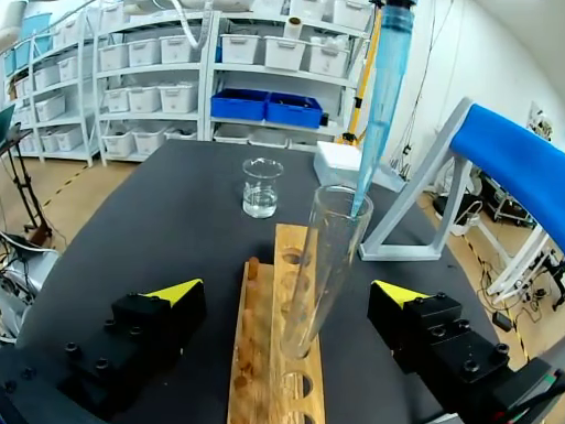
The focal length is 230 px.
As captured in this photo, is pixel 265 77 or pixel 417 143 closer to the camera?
pixel 265 77

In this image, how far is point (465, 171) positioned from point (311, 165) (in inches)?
15.41

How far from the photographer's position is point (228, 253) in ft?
1.044

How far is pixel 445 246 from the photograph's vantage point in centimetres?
38.2

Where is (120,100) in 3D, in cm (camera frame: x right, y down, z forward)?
(-150.1, -99.7, 156.8)

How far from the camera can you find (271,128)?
1982 mm

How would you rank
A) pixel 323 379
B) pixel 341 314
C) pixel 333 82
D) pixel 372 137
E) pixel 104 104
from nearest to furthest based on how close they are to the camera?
pixel 372 137
pixel 323 379
pixel 341 314
pixel 333 82
pixel 104 104

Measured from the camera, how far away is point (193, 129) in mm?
1952

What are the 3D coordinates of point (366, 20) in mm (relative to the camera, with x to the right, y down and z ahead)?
(603, -1390, 1178)

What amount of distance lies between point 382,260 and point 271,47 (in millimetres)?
1536

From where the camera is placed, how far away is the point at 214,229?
1.162 feet

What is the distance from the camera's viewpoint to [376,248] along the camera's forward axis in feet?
1.082

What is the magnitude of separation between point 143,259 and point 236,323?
0.527ft

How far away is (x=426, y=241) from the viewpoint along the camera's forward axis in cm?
39.1

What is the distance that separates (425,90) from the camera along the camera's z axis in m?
1.904

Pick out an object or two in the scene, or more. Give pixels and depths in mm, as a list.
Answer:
- wooden rack (263, 386): 168 mm

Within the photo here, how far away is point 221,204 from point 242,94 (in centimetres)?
191.3

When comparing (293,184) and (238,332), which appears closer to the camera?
(238,332)
